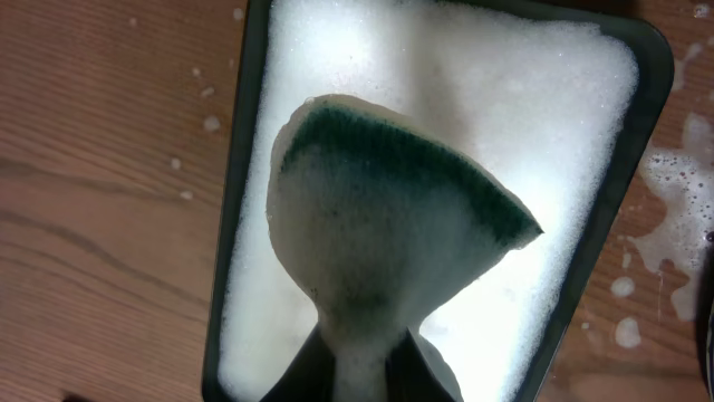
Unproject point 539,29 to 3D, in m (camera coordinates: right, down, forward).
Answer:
(0.086, -0.083, 0.172)

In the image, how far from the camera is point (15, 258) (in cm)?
27.9

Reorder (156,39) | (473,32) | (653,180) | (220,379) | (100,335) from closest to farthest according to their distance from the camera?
(473,32)
(653,180)
(156,39)
(220,379)
(100,335)

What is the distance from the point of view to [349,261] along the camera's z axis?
0.263 feet

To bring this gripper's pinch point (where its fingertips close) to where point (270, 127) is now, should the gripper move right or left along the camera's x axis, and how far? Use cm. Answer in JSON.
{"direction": "left", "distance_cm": 4.9}

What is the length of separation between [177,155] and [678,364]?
1.107 feet

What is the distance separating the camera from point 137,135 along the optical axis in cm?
23.9

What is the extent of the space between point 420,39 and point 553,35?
6.3 cm

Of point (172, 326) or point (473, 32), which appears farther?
point (172, 326)

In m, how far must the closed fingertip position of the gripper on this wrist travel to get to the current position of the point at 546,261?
0.140

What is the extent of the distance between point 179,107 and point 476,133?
18.2 cm

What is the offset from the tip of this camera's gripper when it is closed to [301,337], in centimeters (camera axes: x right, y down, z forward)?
(-3.6, 5.2, 13.5)

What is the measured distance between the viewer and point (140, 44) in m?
0.224

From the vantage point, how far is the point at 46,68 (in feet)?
0.780

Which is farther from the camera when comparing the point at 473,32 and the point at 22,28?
the point at 22,28

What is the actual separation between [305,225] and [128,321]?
0.266 meters

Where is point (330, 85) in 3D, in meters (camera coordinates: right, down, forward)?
(-0.015, -0.061, 0.189)

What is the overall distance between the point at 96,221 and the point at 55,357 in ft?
0.448

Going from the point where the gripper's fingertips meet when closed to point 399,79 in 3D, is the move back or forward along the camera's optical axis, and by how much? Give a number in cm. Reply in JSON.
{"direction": "forward", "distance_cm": 8.8}

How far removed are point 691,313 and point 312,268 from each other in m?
0.243

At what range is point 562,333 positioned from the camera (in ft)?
0.664

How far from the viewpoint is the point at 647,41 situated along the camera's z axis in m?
0.174

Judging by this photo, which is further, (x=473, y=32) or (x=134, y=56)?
(x=134, y=56)

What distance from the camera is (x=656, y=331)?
0.699 ft

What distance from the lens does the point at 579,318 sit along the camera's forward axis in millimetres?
219

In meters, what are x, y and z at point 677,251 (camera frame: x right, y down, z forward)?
(0.178, 0.028, 0.201)

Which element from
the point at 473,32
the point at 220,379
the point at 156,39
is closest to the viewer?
the point at 473,32
